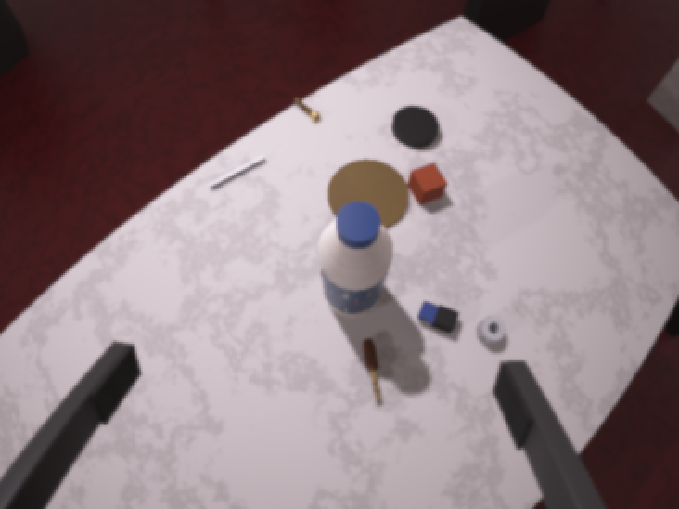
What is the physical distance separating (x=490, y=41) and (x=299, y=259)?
0.473 metres

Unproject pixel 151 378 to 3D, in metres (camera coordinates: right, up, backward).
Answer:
(-0.195, -0.127, -0.376)

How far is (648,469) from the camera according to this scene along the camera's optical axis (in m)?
0.983

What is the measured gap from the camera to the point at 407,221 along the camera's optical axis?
1.446 ft

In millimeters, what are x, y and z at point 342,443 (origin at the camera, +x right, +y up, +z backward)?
(2, -177, -355)

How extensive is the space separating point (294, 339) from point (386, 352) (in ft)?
0.302

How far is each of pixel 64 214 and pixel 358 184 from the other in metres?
1.434

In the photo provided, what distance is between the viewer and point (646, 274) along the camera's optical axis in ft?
1.364

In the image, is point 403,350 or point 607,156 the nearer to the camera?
point 403,350

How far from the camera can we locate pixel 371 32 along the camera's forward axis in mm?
1705

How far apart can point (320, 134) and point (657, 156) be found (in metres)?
1.845

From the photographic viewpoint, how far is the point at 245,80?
1583mm

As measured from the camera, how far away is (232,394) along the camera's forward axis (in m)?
0.371

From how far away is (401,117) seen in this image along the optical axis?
47.6 centimetres

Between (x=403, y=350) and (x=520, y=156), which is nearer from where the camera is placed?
(x=403, y=350)

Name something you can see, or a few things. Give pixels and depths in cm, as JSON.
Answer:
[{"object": "plug", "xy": [371, 365], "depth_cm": 37.1}, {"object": "coaster", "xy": [370, 188], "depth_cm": 45.2}, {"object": "bottle", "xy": [355, 259], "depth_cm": 28.6}, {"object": "cube", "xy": [427, 182], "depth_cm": 42.5}, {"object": "gear", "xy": [494, 327], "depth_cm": 38.9}, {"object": "cap", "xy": [414, 127], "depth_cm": 47.1}]

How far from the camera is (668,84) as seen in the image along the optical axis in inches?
56.62
